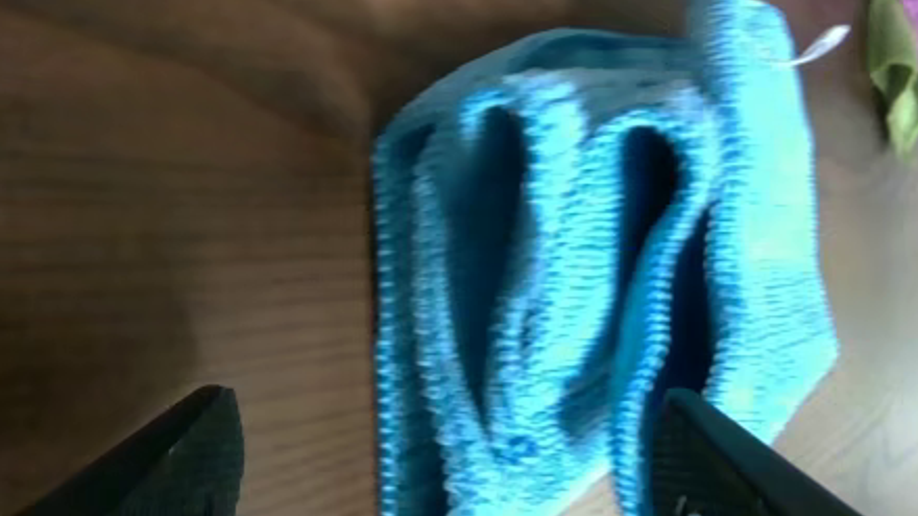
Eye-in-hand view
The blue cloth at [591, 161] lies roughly 0.051 m from the fingertips.
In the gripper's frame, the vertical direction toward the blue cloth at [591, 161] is up.
